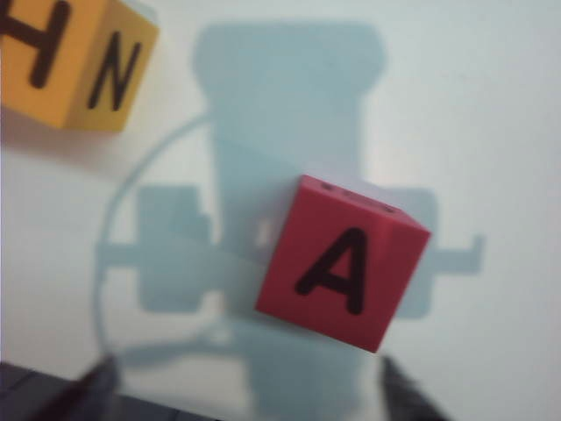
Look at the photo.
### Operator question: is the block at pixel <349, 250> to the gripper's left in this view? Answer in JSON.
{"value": false}

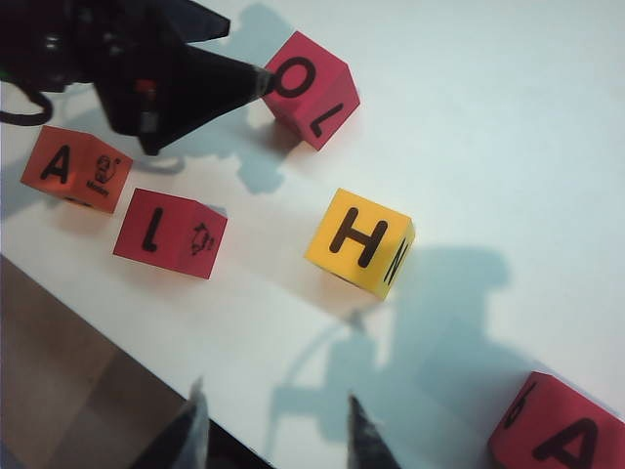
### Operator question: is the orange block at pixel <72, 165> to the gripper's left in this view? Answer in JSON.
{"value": true}

